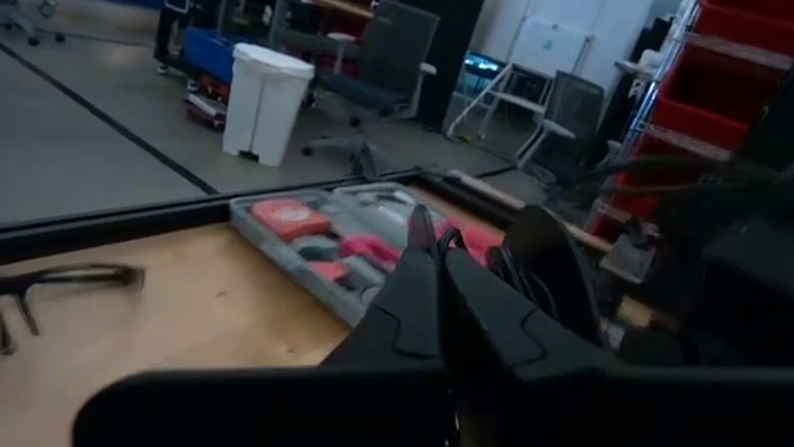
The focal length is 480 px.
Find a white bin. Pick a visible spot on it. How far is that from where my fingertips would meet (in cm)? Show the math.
Where the fingertips would meet: at (442, 269), depth ≈ 11.0 cm
White bin: at (272, 77), depth ≈ 254.7 cm
Ahead = object depth - fingertip depth = 254.7 - 11.0 = 243.7 cm
Right of the fingertips ≈ -68.3 cm
Down from the fingertips ≈ -60.3 cm
Total distance = sqrt(ahead^2 + right^2 + down^2) = sqrt(243.7^2 + (-68.3)^2 + (-60.3)^2) = 260.2 cm
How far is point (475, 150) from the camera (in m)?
4.14
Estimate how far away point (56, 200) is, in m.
1.75
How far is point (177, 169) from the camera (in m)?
2.33
